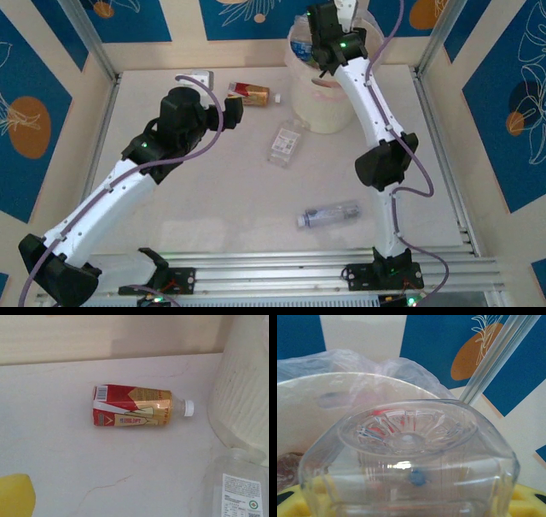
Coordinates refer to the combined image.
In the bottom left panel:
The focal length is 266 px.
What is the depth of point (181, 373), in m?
0.608
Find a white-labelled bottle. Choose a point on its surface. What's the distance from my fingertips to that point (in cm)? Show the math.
Where the fingertips would meet: pixel (165, 487), depth ≈ 9.4 cm
White-labelled bottle: pixel (238, 503), depth ≈ 37.6 cm
Forward = object depth - fingertip depth = 37.6 - 9.4 = 28.2 cm
Right of the fingertips ≈ 10.9 cm
Down from the fingertips ≈ 13.0 cm
Total distance = sqrt(forward^2 + right^2 + down^2) = sqrt(28.2^2 + 10.9^2 + 13.0^2) = 32.9 cm
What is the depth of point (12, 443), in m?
0.438
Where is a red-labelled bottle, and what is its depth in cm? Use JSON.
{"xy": [137, 406], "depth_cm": 45.2}
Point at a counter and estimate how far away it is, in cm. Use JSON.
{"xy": [47, 450], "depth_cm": 43.8}
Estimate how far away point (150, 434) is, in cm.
48.9
